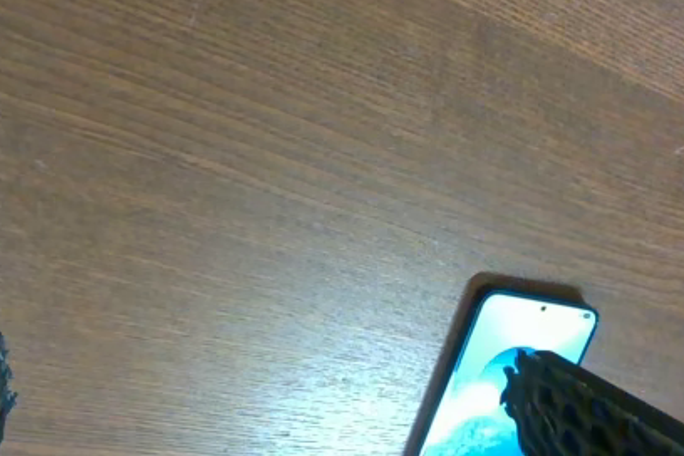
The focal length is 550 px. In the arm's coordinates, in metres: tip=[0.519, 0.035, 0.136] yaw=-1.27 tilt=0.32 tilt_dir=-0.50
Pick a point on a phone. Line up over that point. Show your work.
Phone: pixel (468, 448)
Spot straight below the gripper: (190, 182)
Offset right in the picture ≈ 0.149 m
Offset up in the picture ≈ -0.157 m
Picture right, in the arm's axes = (cos(yaw), sin(yaw)) = (cos(-1.27), sin(-1.27)) = (0.296, -0.955)
Picture up, in the arm's axes = (-sin(yaw), cos(yaw)) = (0.955, 0.296)
Move = offset right × picture right + offset up × picture up = 0.149 × (0.296, -0.955) + (-0.157) × (0.955, 0.296) = (-0.106, -0.189) m
Goal = tip + move = (0.519, 0.035) + (-0.106, -0.189) = (0.413, -0.154) m
Distance to move = √((-0.106)² + (-0.189)²) = 0.217 m
Lined up already (within 0.02 m)? 0.217 ≥ 0.02, so no
